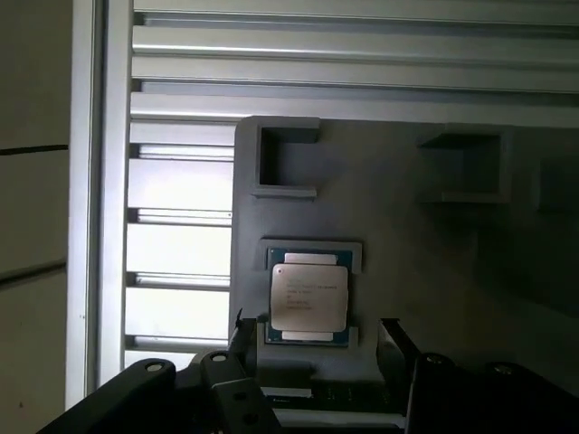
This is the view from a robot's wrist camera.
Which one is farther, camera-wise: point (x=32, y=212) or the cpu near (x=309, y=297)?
point (x=32, y=212)

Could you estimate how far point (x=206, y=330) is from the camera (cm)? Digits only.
22.1

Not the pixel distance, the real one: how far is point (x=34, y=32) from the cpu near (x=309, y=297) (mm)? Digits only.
1278

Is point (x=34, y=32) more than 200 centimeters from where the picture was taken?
no

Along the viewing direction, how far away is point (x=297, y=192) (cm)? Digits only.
17.2

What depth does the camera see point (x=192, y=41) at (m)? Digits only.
0.214

